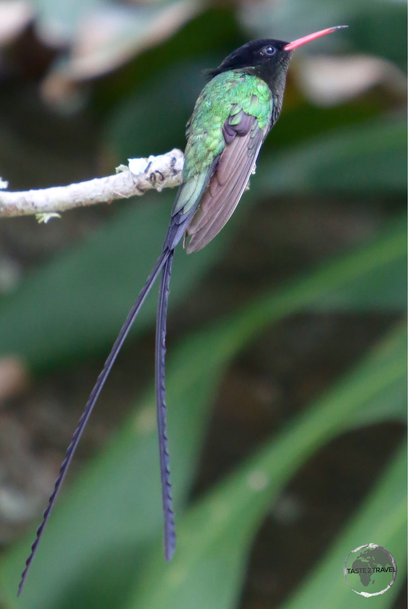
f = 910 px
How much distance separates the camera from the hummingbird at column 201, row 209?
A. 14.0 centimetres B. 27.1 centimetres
B
